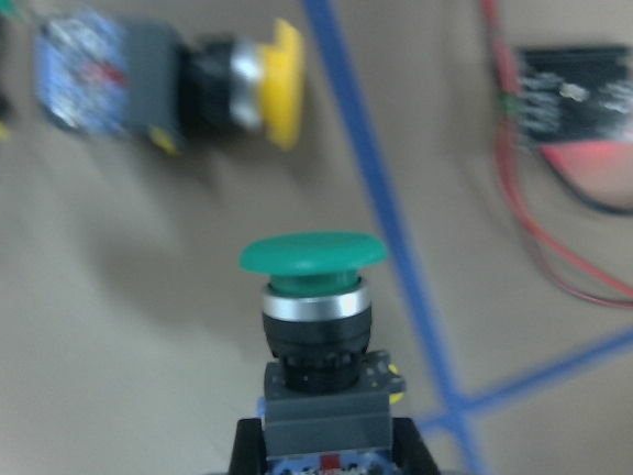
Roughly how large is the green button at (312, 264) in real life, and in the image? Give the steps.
True size ≈ 3.4 cm
Edge pixels: (241, 264), (370, 264)
Size in the image = 370 - 241 = 129 px
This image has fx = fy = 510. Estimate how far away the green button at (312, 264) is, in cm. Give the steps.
Distance from the camera = focal length × true size / size in the image = 510 × 3.4 / 129 = 13.4 cm
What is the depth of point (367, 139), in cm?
23.9
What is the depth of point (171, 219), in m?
0.237
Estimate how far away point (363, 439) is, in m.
0.135
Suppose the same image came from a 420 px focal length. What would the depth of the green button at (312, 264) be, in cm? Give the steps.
Distance from the camera = focal length × true size / size in the image = 420 × 3.4 / 129 = 11.1 cm
